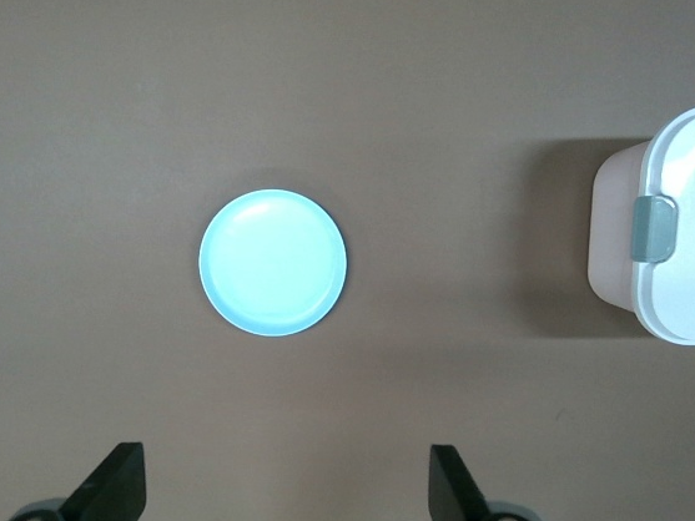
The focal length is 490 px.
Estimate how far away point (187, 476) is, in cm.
66.5
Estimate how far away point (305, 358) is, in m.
0.643
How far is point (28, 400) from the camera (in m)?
0.649
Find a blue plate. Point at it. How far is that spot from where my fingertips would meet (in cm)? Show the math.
Where the fingertips would meet: at (286, 472), depth ≈ 16.4 cm
Blue plate: at (272, 253), depth ≈ 61.9 cm
Ahead = object depth - fingertip depth = 61.9 - 16.4 = 45.5 cm
Right of the fingertips ≈ -4.7 cm
Down from the fingertips ≈ -10.8 cm
Distance = sqrt(ahead^2 + right^2 + down^2) = sqrt(45.5^2 + (-4.7)^2 + (-10.8)^2) = 47.0 cm
